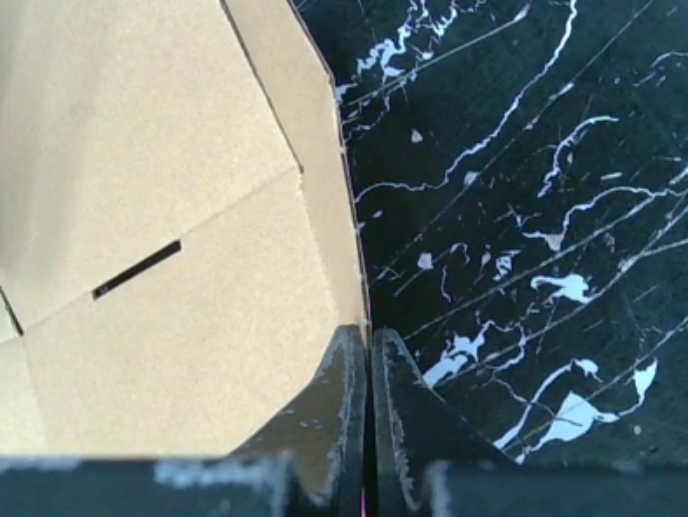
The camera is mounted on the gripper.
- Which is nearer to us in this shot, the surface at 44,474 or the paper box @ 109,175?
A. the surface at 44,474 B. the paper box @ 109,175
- A
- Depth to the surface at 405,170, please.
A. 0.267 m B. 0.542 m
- A
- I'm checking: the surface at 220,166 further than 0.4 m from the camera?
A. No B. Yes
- A
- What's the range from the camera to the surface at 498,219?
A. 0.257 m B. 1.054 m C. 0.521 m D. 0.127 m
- A
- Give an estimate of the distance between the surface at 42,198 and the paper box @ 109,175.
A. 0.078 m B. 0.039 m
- B
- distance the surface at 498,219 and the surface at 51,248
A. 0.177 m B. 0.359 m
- A
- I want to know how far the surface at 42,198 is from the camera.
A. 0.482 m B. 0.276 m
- B
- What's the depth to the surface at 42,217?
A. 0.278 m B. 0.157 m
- A
